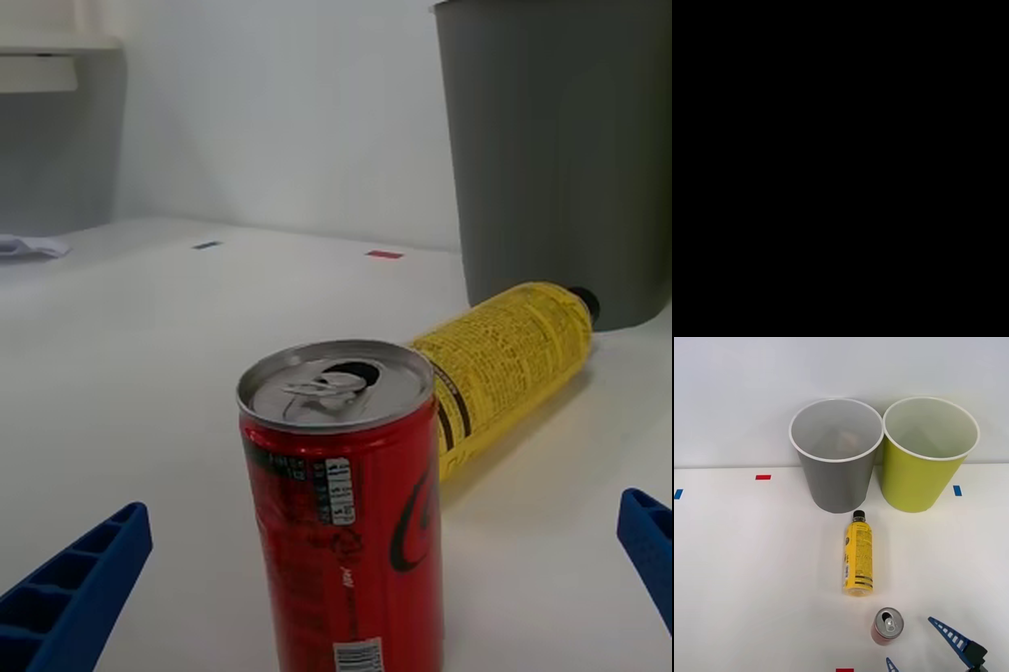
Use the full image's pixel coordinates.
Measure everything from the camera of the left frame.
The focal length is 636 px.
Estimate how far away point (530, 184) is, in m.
0.422
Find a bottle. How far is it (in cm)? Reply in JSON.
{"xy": [502, 370], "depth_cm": 29.3}
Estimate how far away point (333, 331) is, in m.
0.488
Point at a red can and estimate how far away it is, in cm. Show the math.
Pixel: (346, 531)
Endpoints: (262, 543), (440, 527)
Span in pixels = √((440 − 262)² + (543 − 527)²) = 179 px
Physical span ≈ 4.7 cm
Distance = focal length × physical span / span in pixels = 636 × 4.7 / 179 = 16.7 cm
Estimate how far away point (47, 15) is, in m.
0.905
